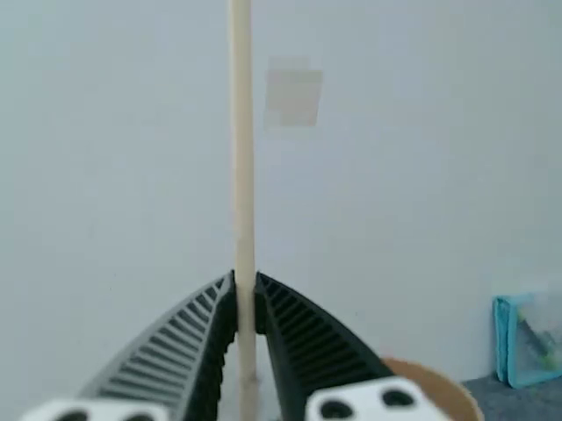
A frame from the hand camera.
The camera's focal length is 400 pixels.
pixel <150, 238> distance to camera (cm): 39.8
point-to-point distance pixel <455, 95>–pixel <365, 185> (cm): 14.6
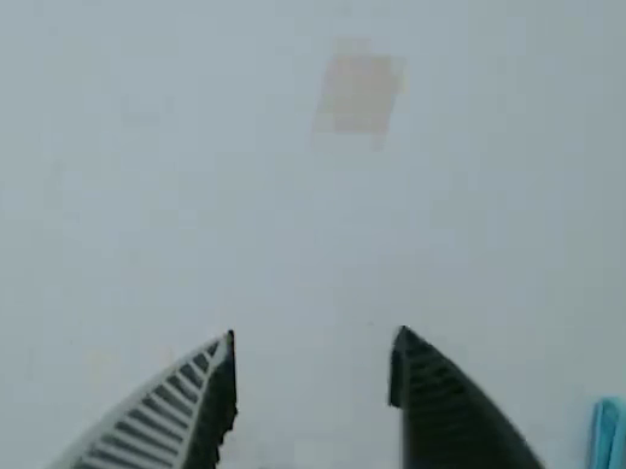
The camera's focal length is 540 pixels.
pixel <268, 28> distance to camera (cm): 37.4
point-to-point distance pixel <366, 318>–pixel <33, 441> (cm): 26.7
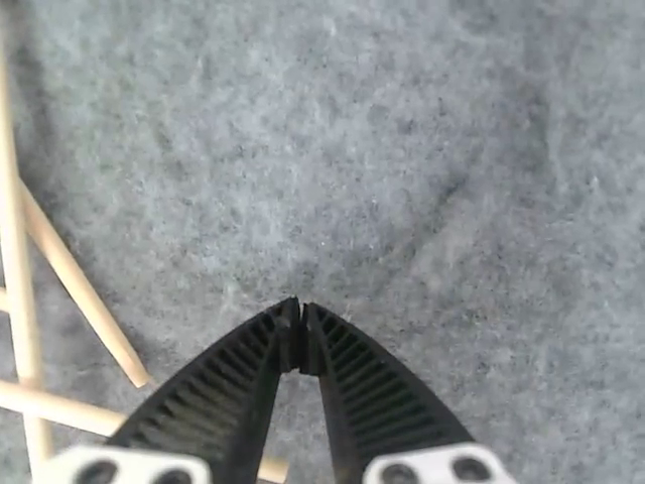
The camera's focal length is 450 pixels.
pixel <308, 269> distance to camera (cm): 13.6
point-to-point distance pixel <432, 217>–pixel <627, 73> (cm): 7.6
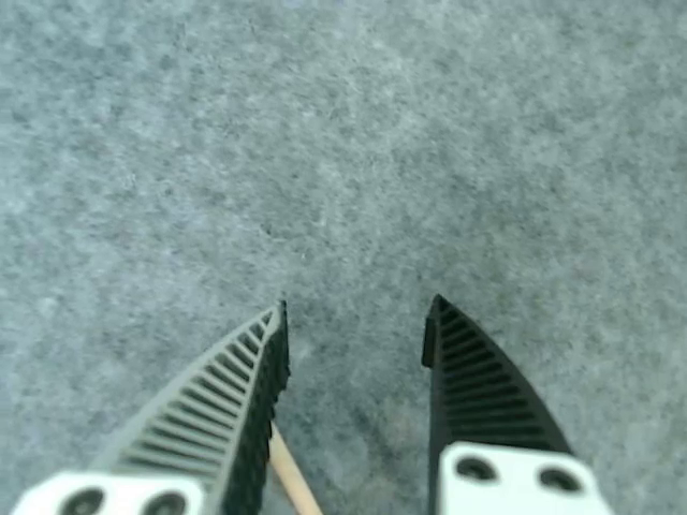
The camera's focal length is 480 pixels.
pixel <215, 386> distance to camera (cm): 9.5
point-to-point distance pixel <674, 364>–pixel <215, 386> (cm): 14.5
